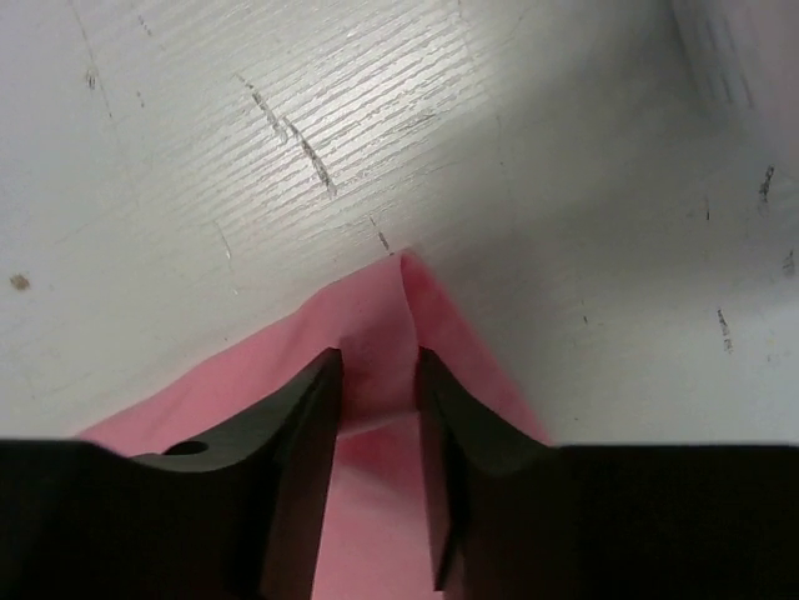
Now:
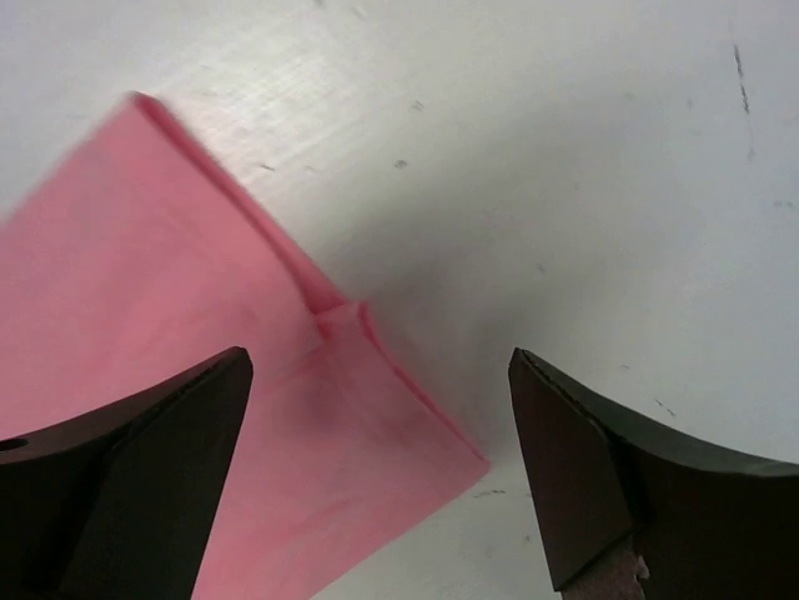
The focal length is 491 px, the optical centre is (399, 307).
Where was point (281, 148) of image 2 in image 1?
hidden
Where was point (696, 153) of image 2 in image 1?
out of view
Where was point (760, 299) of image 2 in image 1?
out of view
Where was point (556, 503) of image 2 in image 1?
on the gripper
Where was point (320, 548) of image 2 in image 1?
out of view
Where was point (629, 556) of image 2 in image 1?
on the gripper
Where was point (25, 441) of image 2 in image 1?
on the gripper
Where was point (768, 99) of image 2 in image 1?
out of view
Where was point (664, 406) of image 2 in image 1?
out of view
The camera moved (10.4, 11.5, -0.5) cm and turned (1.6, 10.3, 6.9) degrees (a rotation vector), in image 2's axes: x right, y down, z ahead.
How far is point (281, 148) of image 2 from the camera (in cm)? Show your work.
Match in image 1: hidden, so can't triangulate
Depth ≈ 18.2 cm
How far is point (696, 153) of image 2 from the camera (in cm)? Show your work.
Match in image 1: out of view, so can't triangulate
Depth ≈ 20.0 cm
